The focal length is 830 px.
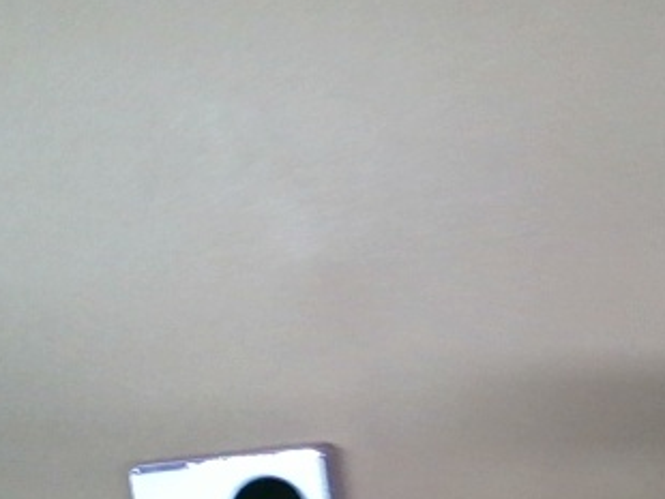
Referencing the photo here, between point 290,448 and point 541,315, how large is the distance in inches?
4.31

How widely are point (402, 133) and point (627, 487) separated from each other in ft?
0.514

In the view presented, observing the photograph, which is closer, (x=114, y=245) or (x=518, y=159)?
(x=518, y=159)

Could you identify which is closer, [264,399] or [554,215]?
[554,215]

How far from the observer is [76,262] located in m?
0.343

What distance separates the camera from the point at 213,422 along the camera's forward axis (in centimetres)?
33.0

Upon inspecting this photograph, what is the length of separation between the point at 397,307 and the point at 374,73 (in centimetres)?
8.7

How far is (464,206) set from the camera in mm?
308

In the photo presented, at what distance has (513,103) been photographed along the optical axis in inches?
11.99

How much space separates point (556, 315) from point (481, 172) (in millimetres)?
60

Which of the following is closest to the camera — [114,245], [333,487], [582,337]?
[582,337]

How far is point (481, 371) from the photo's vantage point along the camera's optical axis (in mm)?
305

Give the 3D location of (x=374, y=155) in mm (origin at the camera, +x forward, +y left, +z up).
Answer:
(316, -16, 35)

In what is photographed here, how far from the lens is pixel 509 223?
0.304 m

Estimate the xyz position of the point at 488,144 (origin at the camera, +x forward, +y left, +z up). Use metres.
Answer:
(0.307, -0.058, 0.038)

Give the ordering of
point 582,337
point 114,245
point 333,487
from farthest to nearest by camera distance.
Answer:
point 114,245 > point 333,487 > point 582,337

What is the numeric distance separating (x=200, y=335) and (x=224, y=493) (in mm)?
62

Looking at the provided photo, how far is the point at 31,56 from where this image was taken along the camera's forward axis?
1.146 feet

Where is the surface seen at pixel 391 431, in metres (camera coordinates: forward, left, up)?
(0.313, -0.023, -0.070)

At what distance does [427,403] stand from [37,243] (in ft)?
0.549

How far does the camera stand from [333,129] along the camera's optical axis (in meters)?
0.320

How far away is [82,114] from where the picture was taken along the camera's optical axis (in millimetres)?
344

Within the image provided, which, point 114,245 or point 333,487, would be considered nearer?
point 333,487
